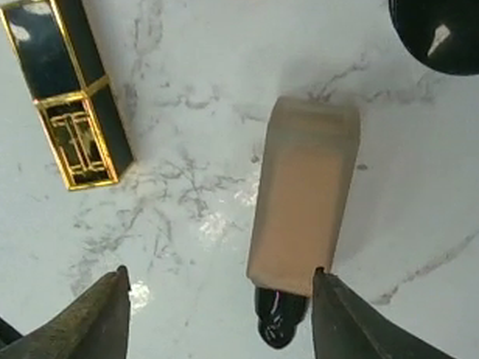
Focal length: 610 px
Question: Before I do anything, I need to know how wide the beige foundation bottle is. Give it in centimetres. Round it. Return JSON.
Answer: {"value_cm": 3}

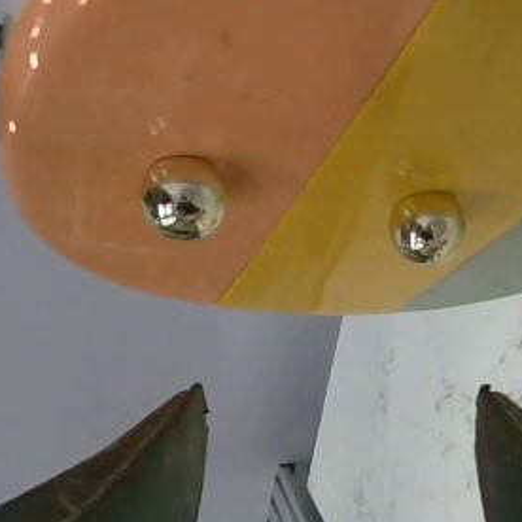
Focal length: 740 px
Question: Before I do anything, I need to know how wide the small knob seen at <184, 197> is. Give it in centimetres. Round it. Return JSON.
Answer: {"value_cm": 2}

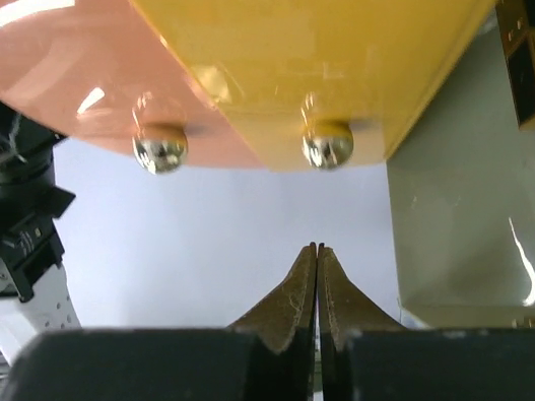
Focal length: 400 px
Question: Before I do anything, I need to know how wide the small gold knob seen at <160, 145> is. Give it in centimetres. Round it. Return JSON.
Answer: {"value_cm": 2}

